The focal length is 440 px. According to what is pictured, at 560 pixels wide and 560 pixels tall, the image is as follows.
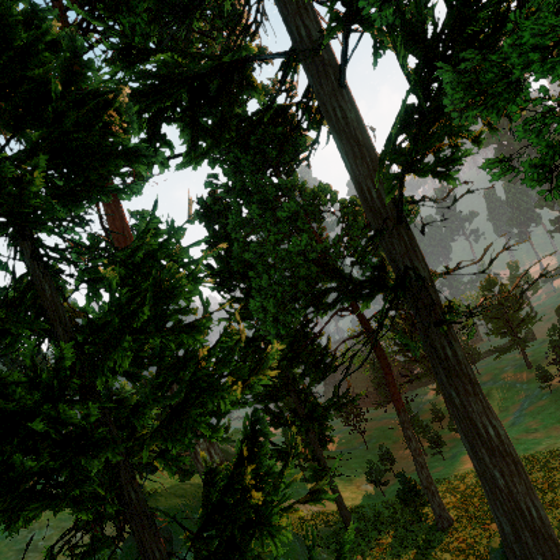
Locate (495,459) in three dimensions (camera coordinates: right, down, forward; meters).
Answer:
(8.13, 6.81, 15.37)

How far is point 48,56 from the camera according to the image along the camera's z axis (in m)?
5.91

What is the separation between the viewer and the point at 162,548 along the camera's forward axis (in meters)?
5.55

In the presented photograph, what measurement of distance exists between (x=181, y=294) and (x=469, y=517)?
2559cm

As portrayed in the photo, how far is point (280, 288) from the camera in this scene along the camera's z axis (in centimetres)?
2146

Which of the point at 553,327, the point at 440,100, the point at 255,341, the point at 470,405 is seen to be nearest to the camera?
the point at 440,100

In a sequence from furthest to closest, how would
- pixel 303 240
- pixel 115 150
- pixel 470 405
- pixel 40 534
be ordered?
pixel 40 534 > pixel 303 240 > pixel 470 405 > pixel 115 150

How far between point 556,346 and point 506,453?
3432 cm

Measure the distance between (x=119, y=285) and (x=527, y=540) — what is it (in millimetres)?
17492

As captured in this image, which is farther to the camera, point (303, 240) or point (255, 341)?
point (255, 341)

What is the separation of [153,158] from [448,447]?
47.9 metres

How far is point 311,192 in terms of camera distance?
23.0 metres

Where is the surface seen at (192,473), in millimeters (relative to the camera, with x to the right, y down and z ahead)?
(-6455, 14510, 31271)

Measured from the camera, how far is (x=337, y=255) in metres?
19.8

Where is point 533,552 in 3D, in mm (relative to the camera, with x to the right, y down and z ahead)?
(9433, 10139, 14678)

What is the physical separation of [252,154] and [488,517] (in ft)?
76.2

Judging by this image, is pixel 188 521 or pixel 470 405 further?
pixel 188 521

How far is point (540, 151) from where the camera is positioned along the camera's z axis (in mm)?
7819

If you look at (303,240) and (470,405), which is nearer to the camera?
(470,405)

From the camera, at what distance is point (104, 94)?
646cm

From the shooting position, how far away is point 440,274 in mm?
17576

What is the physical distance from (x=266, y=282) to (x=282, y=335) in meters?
4.22

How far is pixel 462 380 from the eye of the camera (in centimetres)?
1602
